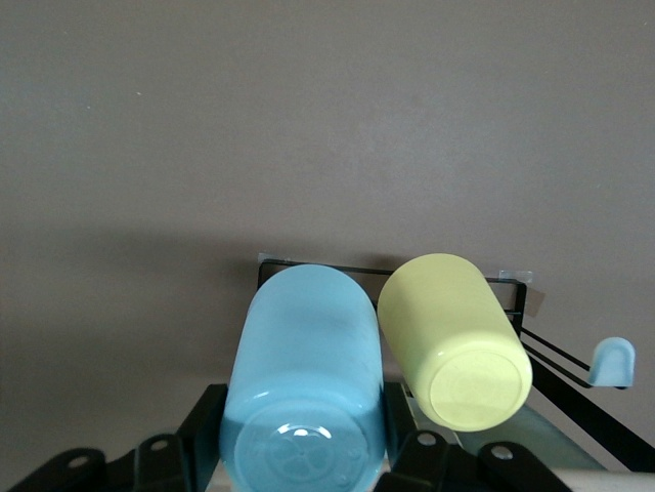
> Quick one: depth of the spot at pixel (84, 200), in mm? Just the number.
319
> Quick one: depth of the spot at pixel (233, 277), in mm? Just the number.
335
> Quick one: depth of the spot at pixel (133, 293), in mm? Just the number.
332
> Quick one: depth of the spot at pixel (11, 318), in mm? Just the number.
329
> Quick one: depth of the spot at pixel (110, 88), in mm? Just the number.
308
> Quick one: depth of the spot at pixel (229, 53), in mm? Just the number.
310
